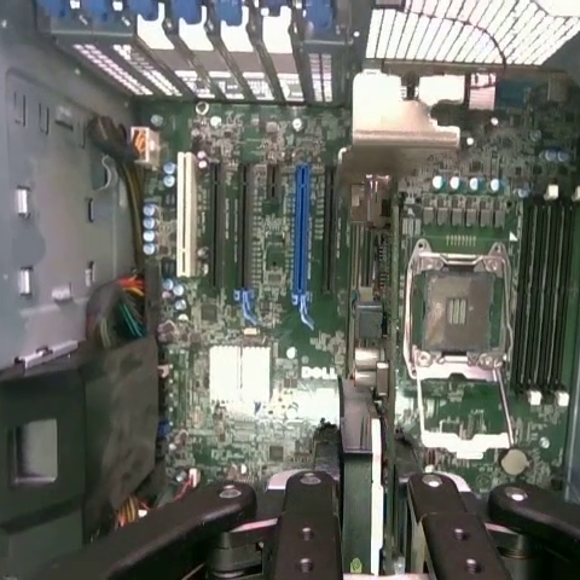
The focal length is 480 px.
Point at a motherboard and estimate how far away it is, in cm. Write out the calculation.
Position in the image: (294, 268)
Edge pixels: (163, 285), (578, 285)
Size in pixels = 578 − 163 = 415 px
True size ≈ 30.4 cm
Depth = focal length × true size ÷ size in pixels = 480 × 30.4 ÷ 415 = 35.2 cm
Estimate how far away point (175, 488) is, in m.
0.365
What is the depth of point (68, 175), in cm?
26.3
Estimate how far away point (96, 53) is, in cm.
25.3
